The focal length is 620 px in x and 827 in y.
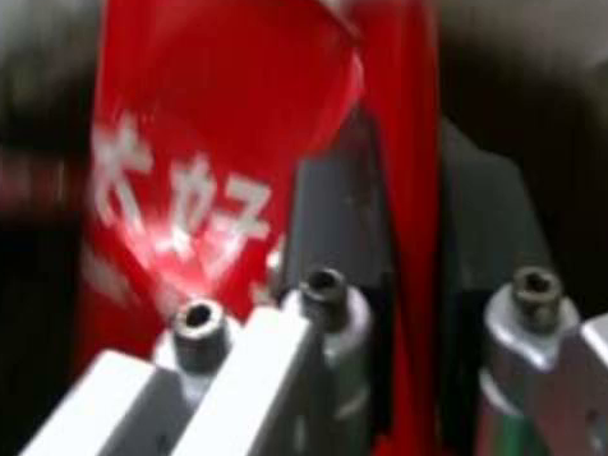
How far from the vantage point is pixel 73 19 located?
35.4cm

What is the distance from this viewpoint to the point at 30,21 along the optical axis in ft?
1.14

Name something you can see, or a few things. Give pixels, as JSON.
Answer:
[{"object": "cup", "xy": [211, 141]}]

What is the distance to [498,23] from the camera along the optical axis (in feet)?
1.19

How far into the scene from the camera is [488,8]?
358mm
